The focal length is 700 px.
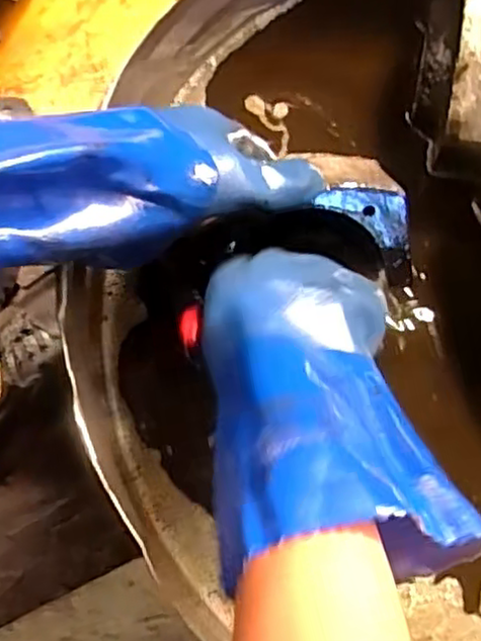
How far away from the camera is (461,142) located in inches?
18.48

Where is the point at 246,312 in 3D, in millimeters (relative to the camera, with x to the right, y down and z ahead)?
(4, -3, 361)

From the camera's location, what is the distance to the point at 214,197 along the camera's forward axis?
1.249 feet

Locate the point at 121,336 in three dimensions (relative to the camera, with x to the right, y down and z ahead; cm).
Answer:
(-8.2, 1.2, 49.6)

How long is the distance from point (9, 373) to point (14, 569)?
22.7 cm

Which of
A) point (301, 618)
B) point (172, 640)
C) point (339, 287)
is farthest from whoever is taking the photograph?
point (172, 640)

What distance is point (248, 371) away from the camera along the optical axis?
334mm

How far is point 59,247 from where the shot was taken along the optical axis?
1.112 feet

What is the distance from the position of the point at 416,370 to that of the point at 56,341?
41.6cm

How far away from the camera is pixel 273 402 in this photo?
1.022 ft

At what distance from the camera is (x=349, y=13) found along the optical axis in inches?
22.96

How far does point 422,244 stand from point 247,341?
8.08 inches

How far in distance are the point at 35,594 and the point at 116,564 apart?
92 mm

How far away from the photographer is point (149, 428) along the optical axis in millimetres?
475

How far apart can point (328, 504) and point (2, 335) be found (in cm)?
53.7

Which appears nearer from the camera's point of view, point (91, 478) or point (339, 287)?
point (339, 287)

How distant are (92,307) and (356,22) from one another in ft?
1.073

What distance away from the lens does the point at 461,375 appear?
0.476m

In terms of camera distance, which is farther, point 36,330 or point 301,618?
point 36,330

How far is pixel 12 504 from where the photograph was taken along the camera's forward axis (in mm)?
791

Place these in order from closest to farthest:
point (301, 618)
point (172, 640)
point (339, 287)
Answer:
1. point (301, 618)
2. point (339, 287)
3. point (172, 640)

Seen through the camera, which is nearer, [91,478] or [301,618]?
[301,618]

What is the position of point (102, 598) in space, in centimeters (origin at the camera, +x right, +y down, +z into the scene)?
(-14.3, 29.5, 73.8)
